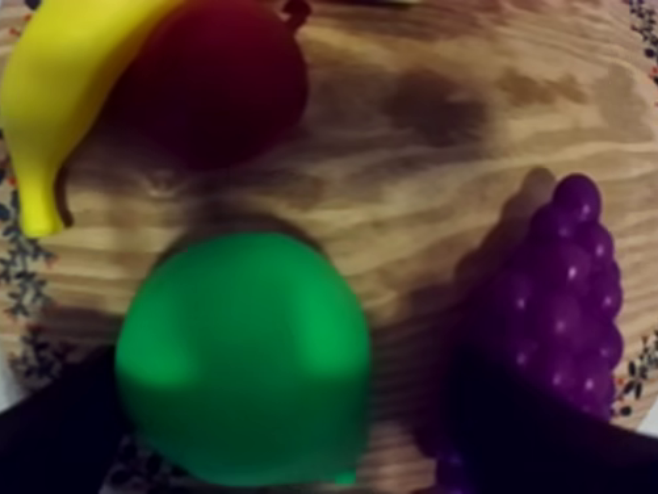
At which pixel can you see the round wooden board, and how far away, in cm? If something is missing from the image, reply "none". x=415, y=158, 16.5 centimeters
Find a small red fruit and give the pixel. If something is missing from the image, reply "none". x=217, y=80
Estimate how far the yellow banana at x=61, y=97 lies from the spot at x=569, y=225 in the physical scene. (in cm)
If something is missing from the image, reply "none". 14.4
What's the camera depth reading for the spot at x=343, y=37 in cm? 15.8
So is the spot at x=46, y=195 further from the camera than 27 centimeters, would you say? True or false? false
